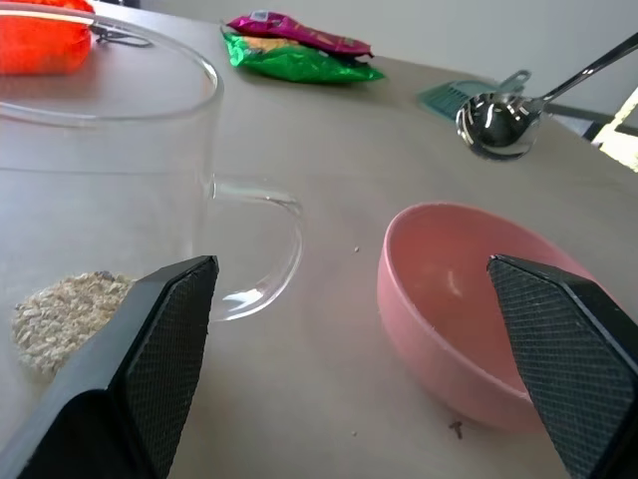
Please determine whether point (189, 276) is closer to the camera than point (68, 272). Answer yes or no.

yes

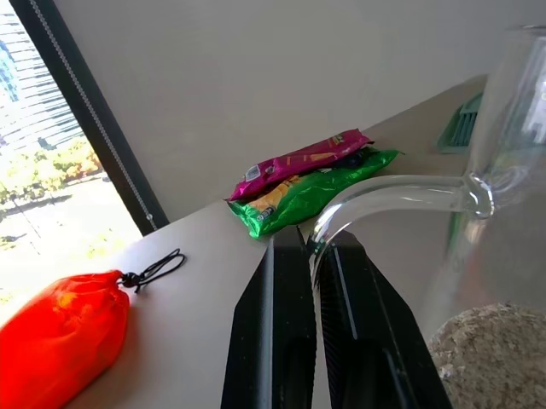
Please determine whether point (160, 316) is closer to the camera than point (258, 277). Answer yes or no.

no

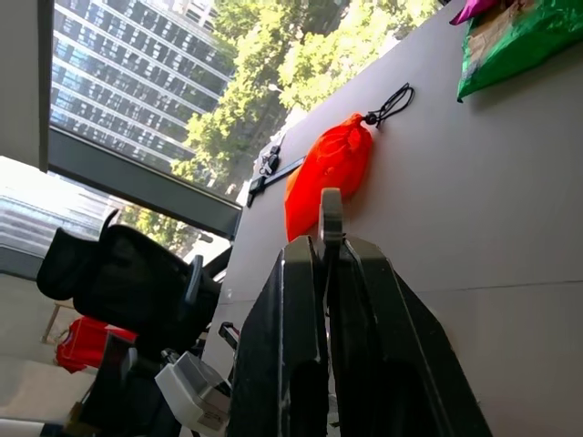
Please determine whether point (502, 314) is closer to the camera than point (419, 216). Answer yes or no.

yes

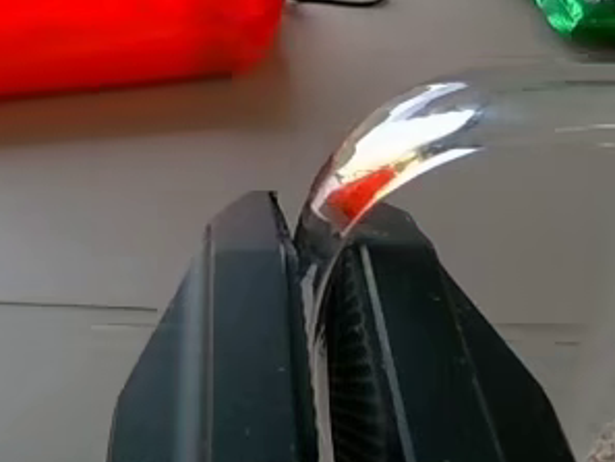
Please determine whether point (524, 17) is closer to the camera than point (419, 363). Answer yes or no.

no

